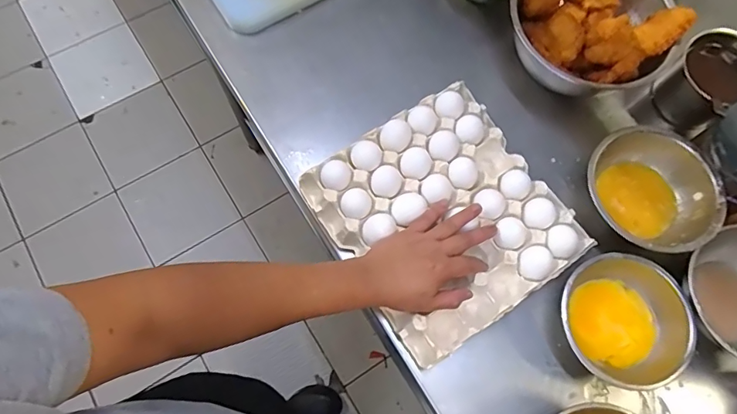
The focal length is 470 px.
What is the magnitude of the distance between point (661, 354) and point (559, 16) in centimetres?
47.5

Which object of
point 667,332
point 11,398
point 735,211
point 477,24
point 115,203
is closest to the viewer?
point 11,398

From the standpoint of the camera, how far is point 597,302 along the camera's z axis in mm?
606

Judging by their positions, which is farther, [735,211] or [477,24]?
[477,24]

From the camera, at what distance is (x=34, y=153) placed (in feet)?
5.63

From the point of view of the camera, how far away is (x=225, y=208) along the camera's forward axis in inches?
70.09

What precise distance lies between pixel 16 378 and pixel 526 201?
558 millimetres

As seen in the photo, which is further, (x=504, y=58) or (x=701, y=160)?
(x=504, y=58)

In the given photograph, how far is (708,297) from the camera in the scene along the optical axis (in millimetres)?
650

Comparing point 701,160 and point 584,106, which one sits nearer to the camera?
point 701,160

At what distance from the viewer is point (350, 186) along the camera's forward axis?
619mm

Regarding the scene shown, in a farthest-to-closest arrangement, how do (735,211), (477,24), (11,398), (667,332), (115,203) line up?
(115,203) → (477,24) → (735,211) → (667,332) → (11,398)

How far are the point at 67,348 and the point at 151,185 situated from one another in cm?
146.7

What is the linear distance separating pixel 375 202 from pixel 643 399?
416mm

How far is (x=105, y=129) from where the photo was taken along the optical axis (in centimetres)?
174.2

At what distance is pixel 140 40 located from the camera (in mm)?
1814

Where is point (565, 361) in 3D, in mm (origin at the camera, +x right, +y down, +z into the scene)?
(250, 195, 599)

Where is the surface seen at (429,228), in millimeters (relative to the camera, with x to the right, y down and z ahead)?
(75, 26, 582)

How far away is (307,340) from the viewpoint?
142.2cm

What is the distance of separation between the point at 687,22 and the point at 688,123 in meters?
0.15

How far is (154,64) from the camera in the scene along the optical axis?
5.638 feet

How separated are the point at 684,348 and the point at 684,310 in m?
0.04

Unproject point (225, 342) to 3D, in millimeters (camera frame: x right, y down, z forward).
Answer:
(-137, 131, 456)
